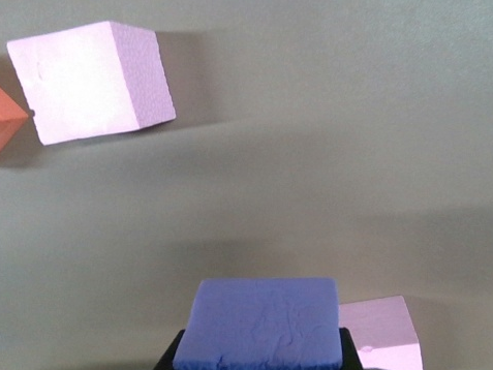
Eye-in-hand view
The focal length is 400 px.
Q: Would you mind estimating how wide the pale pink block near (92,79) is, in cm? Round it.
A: 6
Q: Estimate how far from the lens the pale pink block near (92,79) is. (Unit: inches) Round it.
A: 9
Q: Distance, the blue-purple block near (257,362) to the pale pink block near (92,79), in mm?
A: 185
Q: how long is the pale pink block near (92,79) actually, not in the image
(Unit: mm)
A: 83
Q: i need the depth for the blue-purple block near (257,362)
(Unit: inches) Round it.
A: 5
